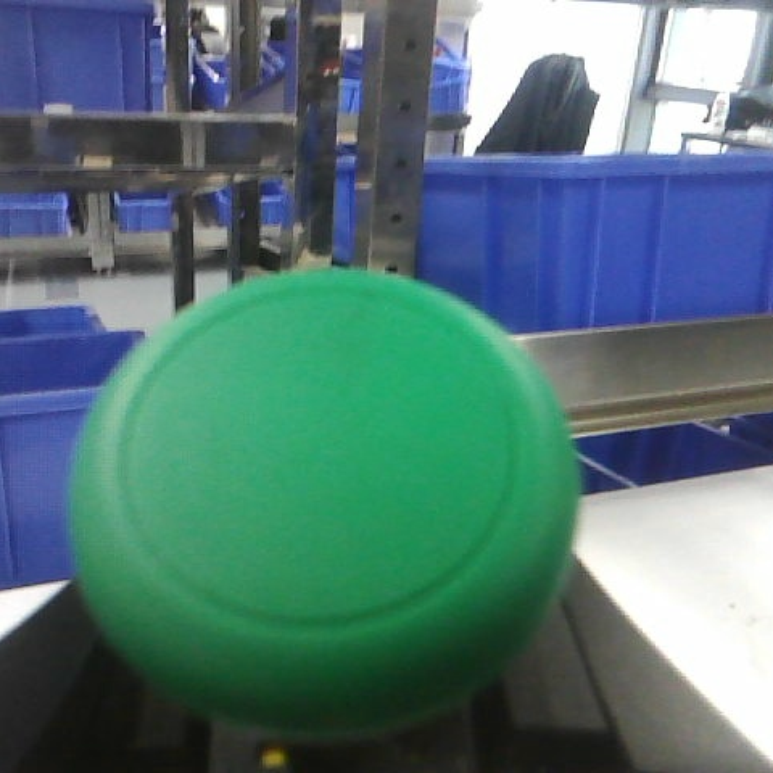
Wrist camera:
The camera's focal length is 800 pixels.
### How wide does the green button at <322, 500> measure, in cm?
Around 4.5 centimeters across.

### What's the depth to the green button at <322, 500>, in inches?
Somewhere near 2.7 inches.

